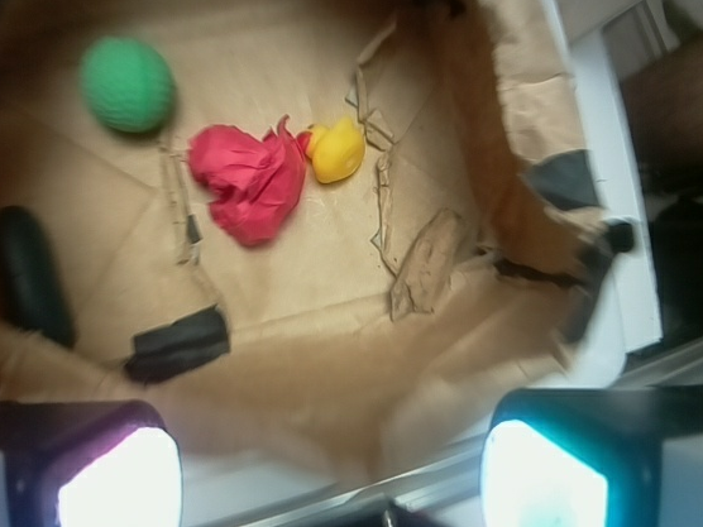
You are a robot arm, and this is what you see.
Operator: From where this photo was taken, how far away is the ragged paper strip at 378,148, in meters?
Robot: 0.238 m
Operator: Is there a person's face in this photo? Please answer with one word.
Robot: No
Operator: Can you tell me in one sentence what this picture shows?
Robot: A view from a gripper camera looks down on a brown, cardboard-like surface with torn strips, holding a few small colourful items and some black pieces, with two glowing gripper tips at the bottom.
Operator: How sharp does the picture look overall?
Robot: Rather soft and blurry, especially near the edges.
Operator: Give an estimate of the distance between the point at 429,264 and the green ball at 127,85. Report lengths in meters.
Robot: 0.176 m
